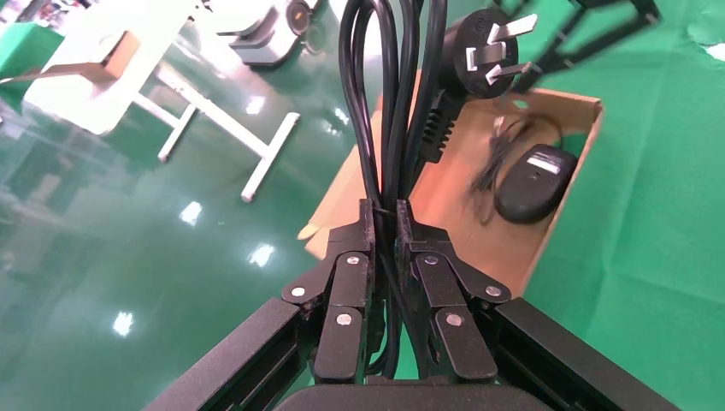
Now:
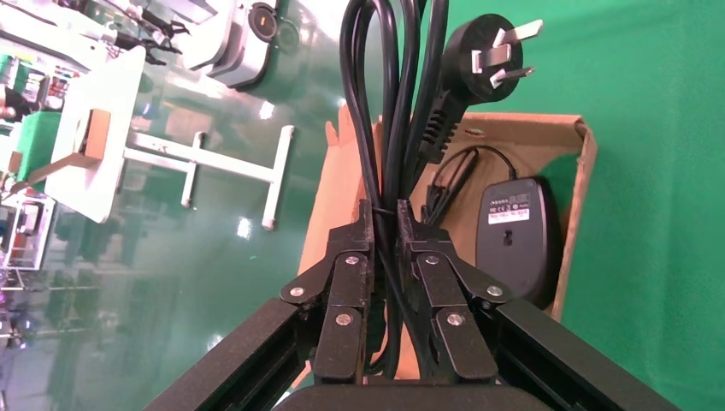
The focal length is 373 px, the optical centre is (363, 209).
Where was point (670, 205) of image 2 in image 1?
[635, 171]
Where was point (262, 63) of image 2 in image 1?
[285, 52]
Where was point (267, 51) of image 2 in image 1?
[293, 43]
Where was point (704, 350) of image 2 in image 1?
[636, 253]
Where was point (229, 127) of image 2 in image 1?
[233, 98]
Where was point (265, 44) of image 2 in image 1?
[294, 37]
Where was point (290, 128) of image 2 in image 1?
[295, 115]
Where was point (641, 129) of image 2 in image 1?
[627, 126]
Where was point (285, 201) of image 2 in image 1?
[270, 180]
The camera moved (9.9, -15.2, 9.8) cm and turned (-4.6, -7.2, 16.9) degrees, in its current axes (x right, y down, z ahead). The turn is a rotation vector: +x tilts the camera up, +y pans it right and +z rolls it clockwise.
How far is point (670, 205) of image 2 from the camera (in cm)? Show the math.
Same point in image 1: (635, 171)
Lens distortion: small
Corrected for the turn = (635, 171) rotated by (4.6, 7.2, -16.9) degrees = (689, 39)
Disparity in y = 39 − 205 = -166 px
Pixels from centre = 39 − 209 = -170 px
Depth = (focal length × move down − pixels from centre × move ahead) ÷ disparity = (373 × (-15.2) − (-170) × 9.8) ÷ (-166) = (-5669.6 − (-1666)) ÷ (-166) = -4003.6 ÷ (-166) = 24.1 cm
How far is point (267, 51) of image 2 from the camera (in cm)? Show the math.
Same point in image 1: (293, 43)
Lens distortion: small
Corrected for the turn = (293, 43) rotated by (4.6, 7.2, -16.9) degrees = (288, 32)
Disparity in x = 288 − 267 = 21 px
Pixels from centre = 288 − 363 = -75 px
Depth = (focal length × move right − pixels from centre × move ahead) ÷ disparity = (373 × 9.9 − (-75) × 9.8) ÷ 21 = (3692.7 − (-735)) ÷ 21 = 4427.7 ÷ 21 = 210.8 cm
